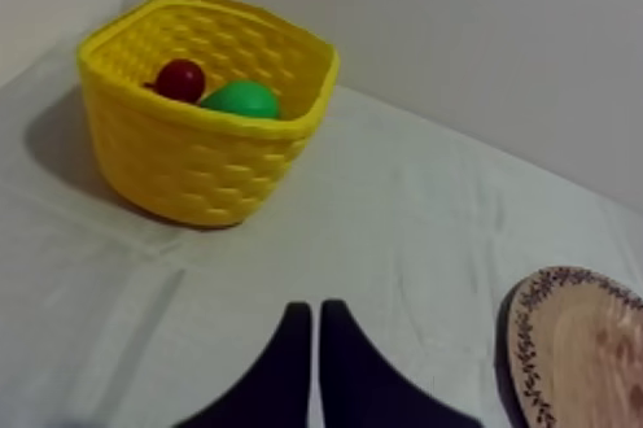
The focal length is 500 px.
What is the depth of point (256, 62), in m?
0.491
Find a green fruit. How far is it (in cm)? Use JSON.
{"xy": [243, 100], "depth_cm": 41.1}
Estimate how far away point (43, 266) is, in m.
0.306
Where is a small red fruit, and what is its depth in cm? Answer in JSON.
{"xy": [182, 81], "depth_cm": 42.6}
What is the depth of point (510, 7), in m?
0.548
